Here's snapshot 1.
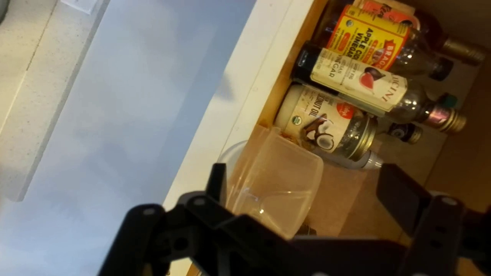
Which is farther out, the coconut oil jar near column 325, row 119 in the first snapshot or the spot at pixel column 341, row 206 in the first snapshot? spot at pixel column 341, row 206 in the first snapshot
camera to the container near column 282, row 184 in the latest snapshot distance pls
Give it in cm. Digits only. 26.1
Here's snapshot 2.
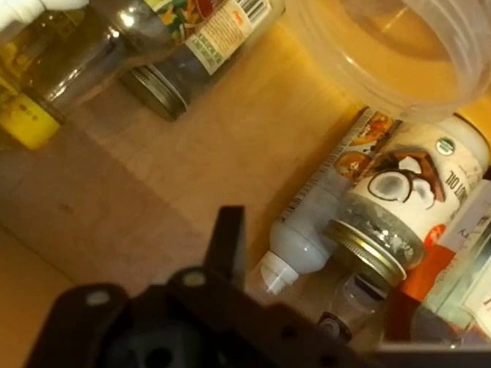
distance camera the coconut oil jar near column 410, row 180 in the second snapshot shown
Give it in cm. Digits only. 38.0
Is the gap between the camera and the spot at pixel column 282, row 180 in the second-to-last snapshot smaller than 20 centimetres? no
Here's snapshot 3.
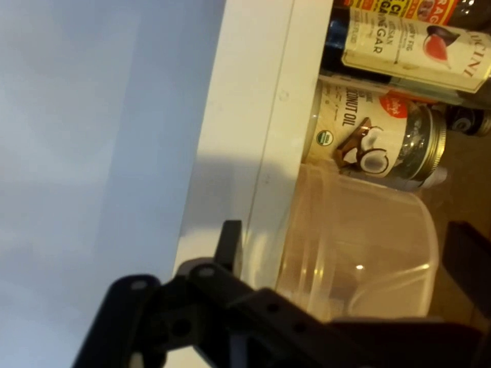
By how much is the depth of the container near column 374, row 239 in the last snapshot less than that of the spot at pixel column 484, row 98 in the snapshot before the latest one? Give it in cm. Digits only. 17.4
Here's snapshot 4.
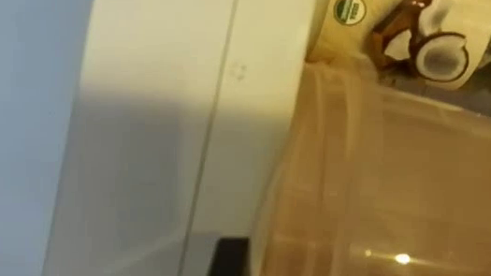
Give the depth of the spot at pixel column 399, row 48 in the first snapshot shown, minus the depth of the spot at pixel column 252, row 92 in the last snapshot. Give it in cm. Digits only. 20.5
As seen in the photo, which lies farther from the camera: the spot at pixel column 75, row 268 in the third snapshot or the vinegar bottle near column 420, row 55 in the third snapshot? spot at pixel column 75, row 268 in the third snapshot
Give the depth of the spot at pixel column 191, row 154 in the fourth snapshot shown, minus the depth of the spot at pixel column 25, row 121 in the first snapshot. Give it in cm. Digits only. -45.3
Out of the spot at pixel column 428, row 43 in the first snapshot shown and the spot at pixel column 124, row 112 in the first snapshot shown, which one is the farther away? spot at pixel column 124, row 112 in the first snapshot shown
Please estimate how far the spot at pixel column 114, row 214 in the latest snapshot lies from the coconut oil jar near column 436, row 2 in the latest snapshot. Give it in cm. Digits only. 19.7
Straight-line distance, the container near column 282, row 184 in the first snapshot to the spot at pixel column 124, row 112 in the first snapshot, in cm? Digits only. 44.7
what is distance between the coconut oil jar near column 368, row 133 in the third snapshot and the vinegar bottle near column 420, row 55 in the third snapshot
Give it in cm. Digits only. 7.5
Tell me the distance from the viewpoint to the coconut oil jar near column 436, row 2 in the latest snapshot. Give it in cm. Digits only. 30.1
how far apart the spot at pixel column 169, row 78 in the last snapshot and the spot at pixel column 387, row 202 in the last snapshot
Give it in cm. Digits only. 6.2
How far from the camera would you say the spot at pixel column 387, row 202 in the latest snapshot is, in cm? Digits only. 17.0
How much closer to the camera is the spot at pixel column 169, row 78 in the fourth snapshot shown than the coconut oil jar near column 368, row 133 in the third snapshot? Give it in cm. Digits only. 15.2
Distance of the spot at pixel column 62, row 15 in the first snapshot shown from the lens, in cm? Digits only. 60.9
